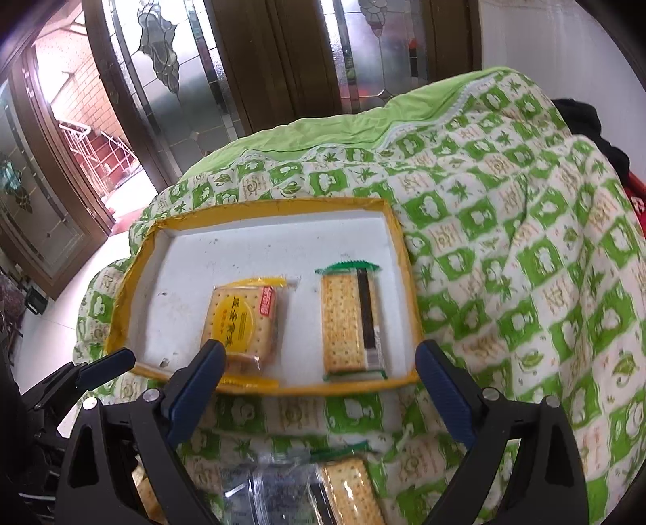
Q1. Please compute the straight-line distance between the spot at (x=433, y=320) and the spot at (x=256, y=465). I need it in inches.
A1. 7.5 inches

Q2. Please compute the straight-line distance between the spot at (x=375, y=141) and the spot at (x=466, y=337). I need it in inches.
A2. 14.4 inches

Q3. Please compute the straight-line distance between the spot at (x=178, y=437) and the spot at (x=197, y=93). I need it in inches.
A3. 45.7 inches

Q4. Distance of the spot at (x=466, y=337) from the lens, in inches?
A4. 7.0 inches

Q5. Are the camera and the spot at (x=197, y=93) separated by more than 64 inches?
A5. no

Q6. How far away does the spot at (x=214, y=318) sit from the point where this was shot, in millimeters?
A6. 213 millimeters

